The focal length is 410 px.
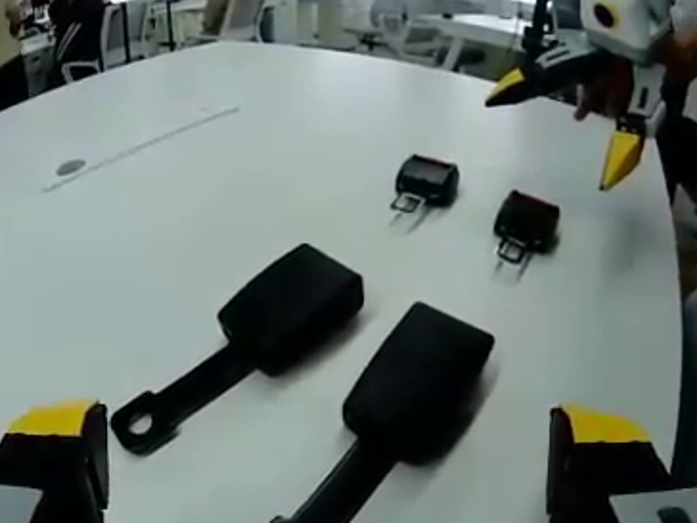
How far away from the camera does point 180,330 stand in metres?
0.228

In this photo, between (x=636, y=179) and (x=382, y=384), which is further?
(x=636, y=179)

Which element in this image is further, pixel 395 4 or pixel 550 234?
pixel 395 4

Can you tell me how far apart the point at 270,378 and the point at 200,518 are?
0.282 feet

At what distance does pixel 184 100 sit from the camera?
0.532 meters

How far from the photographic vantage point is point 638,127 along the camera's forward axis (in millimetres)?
233

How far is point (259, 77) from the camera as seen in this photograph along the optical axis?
2.046ft

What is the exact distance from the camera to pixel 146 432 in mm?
173

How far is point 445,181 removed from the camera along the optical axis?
1.097ft

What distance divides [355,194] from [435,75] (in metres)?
0.451

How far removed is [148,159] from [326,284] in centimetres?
28.7

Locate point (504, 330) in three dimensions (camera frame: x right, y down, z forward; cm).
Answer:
(9.8, 4.5, 23.9)

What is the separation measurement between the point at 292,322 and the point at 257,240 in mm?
107

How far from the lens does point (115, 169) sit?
37.1cm

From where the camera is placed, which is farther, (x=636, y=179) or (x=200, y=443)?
(x=636, y=179)

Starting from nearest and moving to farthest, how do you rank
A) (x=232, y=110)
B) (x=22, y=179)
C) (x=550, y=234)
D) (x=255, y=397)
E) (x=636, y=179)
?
(x=255, y=397) < (x=550, y=234) < (x=22, y=179) < (x=636, y=179) < (x=232, y=110)

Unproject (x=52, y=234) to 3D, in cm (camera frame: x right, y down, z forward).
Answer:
(-25.7, -1.5, 28.4)

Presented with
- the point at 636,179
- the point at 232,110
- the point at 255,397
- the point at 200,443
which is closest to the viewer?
the point at 200,443

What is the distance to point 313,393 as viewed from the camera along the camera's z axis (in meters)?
0.205

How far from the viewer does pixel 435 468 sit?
17.5cm

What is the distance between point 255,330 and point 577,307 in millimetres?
214

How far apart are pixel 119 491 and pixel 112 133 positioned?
1.483 feet

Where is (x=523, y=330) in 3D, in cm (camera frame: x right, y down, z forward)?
(11.1, 4.6, 23.9)
